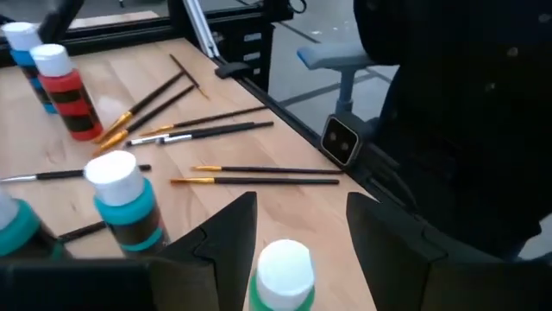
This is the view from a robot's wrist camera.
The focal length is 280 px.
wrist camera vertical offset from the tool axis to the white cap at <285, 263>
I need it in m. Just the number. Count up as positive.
-0.031
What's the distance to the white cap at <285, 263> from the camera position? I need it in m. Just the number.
0.123
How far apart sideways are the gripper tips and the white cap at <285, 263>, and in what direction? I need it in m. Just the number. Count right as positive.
-0.007
